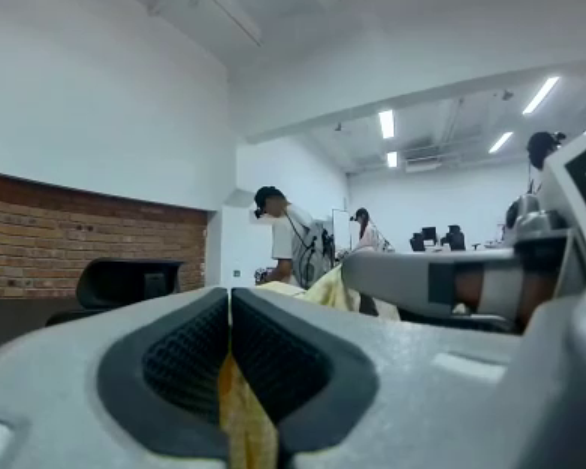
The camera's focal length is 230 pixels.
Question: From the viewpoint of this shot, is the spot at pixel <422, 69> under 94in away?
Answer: yep

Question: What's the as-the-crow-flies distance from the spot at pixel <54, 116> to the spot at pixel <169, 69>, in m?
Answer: My estimate is 1.061m.

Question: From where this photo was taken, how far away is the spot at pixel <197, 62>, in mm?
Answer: Maybe 1633mm.

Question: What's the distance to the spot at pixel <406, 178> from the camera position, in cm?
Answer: About 638.0cm from the camera.

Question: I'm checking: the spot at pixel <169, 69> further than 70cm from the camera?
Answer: yep

